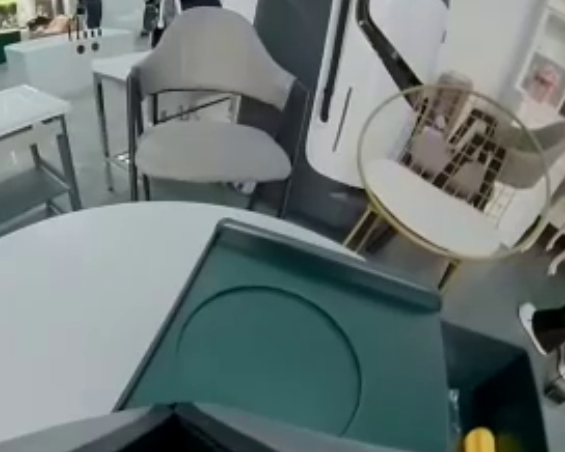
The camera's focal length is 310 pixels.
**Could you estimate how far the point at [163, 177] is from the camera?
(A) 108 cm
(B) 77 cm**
(B)

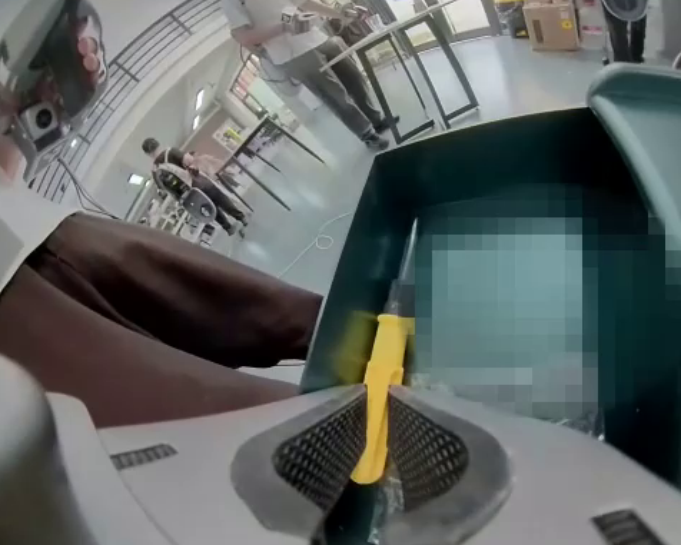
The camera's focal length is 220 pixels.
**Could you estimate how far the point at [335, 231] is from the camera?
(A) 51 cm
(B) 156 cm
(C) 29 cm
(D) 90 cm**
(B)

